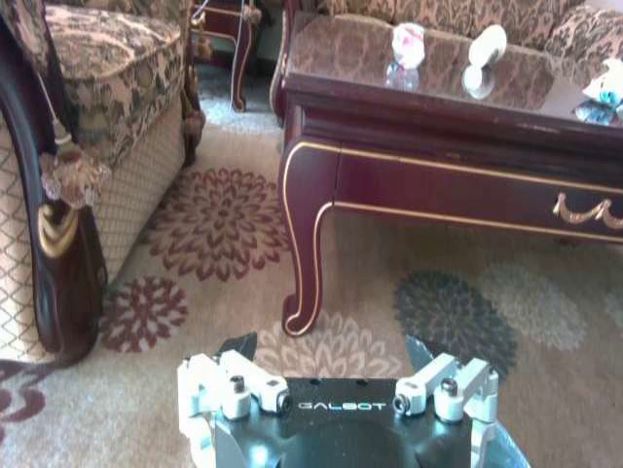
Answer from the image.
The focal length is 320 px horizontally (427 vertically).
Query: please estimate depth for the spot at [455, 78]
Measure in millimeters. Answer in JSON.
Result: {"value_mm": 712}
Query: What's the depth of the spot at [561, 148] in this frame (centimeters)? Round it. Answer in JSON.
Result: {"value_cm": 63}
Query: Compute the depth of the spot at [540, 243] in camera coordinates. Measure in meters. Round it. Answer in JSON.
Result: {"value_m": 1.34}
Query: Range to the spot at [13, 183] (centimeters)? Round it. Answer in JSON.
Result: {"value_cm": 53}
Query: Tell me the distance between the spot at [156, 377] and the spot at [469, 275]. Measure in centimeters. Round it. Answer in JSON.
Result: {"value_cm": 103}
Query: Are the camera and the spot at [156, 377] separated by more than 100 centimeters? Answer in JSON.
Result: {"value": false}
